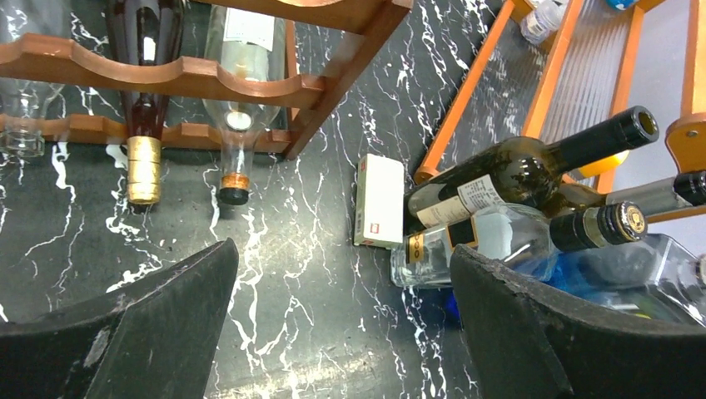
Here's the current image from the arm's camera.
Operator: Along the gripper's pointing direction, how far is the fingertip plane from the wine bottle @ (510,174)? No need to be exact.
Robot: ~15 cm.
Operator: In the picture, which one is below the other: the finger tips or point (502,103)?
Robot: The finger tips.
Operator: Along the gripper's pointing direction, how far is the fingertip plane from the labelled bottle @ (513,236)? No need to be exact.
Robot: ~9 cm.
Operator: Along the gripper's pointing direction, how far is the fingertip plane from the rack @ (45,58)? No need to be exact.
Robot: ~15 cm.
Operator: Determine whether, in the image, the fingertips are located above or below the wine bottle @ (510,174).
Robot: Below.
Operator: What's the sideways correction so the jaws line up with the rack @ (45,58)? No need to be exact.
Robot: Left: 20 cm.
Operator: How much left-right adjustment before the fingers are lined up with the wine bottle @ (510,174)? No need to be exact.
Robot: Right: 15 cm.
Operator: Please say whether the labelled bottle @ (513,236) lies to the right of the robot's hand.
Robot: Yes.
